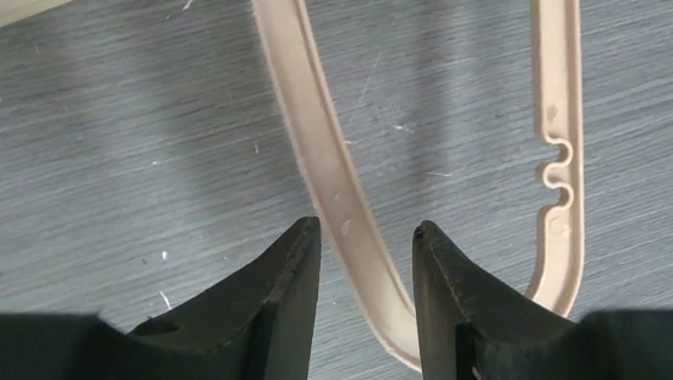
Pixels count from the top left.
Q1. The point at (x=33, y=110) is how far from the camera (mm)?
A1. approx. 222mm

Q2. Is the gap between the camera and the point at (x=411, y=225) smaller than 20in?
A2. yes

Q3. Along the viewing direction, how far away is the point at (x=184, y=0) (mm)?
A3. approx. 220mm

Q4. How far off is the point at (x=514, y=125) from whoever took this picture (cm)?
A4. approx. 25.2cm

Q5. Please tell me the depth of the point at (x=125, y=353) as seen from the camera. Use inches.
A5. approx. 1.6in

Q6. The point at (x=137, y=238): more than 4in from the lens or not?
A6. yes

